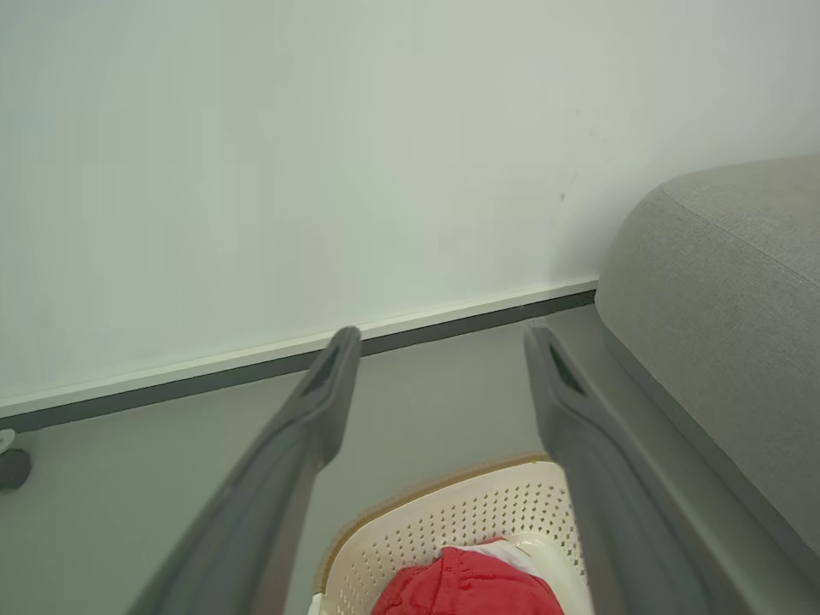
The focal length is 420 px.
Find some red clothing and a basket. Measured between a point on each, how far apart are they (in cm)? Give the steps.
Red clothing: at (467, 586), depth ≈ 43.8 cm
Basket: at (501, 500), depth ≈ 46.6 cm
Difference across the image ≈ 9.0 cm
Depth difference = 46.6 − 43.8 = 2.8 cm
Distance = √(difference across the image² + depth difference²) = √(9.0² + 2.8²) = 9.4 cm
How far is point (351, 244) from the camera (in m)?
0.60
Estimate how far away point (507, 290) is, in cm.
76.1
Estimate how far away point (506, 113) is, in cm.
55.5
